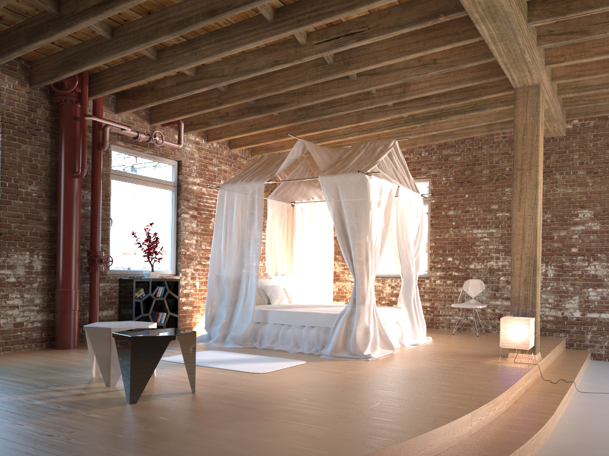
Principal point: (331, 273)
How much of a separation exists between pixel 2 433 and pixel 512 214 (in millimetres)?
5232

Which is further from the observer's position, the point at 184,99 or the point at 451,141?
the point at 451,141

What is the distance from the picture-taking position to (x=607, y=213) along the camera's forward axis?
7.87 meters

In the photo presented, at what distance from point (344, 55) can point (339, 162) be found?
123 centimetres

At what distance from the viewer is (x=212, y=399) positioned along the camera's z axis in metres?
3.93

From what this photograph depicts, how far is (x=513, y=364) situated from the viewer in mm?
5673

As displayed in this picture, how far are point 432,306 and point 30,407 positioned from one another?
6.81 m

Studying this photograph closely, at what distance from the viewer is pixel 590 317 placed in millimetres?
7961

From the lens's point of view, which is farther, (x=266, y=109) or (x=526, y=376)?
(x=266, y=109)

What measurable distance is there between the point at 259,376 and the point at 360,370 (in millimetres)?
1015

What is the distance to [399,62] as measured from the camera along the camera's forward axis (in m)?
6.35

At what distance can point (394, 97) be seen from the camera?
7.01 meters

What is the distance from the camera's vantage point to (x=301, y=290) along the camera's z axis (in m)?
8.31

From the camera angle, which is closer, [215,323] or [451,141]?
[215,323]

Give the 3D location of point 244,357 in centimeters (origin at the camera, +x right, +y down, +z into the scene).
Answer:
(-95, 93, 579)

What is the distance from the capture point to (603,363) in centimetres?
770

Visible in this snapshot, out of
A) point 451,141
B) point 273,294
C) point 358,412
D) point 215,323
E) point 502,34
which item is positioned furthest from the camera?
point 451,141

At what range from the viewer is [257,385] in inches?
174

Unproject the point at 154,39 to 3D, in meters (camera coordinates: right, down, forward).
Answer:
(-1.72, -2.28, 5.10)

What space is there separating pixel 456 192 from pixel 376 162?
3.23 m

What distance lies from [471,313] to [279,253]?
339 cm

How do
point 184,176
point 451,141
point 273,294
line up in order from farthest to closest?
point 451,141 → point 184,176 → point 273,294

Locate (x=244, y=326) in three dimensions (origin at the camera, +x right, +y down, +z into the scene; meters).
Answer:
(-1.08, 0.68, 6.63)
